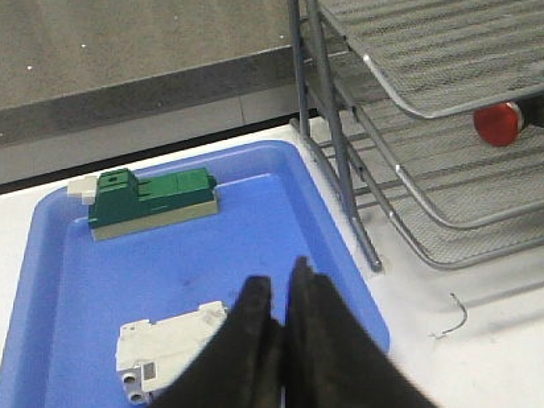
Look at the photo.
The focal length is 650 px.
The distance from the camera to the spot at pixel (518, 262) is 50.4 centimeters.
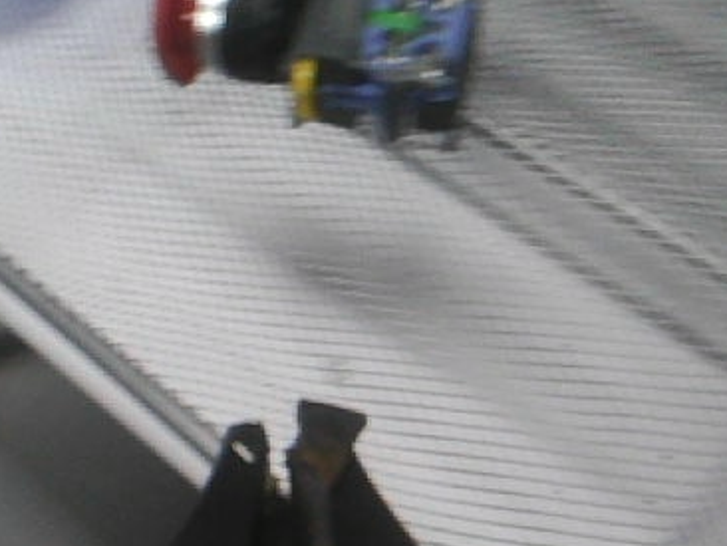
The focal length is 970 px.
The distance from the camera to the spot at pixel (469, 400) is 29.3 centimeters.
